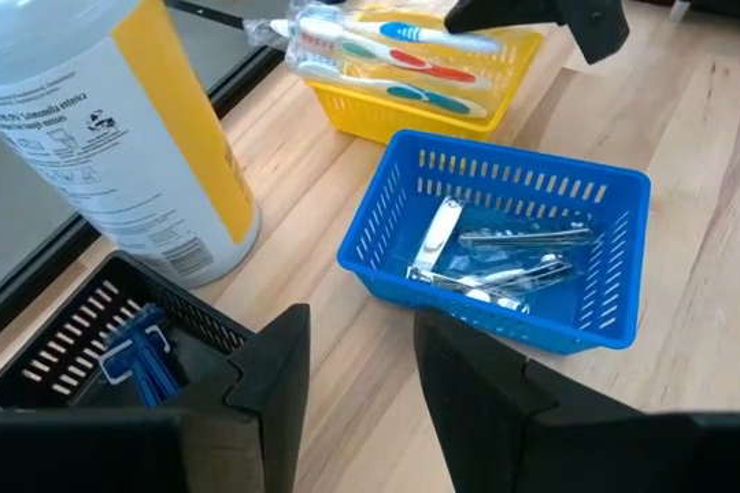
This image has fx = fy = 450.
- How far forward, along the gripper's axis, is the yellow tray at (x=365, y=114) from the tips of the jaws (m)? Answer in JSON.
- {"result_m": 0.267}
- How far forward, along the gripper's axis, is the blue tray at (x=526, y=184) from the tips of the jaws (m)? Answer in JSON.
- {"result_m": 0.190}
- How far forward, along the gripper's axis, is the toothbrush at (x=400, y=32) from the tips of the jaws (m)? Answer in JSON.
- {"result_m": 0.293}
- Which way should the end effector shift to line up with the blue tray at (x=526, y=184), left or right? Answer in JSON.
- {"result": "right"}
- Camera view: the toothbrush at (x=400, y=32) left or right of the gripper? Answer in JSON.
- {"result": "right"}
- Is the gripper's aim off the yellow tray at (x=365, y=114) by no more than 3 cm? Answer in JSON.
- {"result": false}
